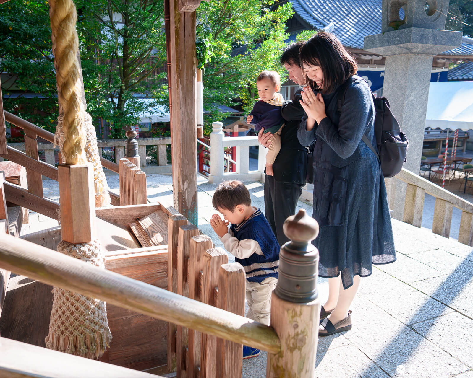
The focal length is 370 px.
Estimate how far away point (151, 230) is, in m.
2.27
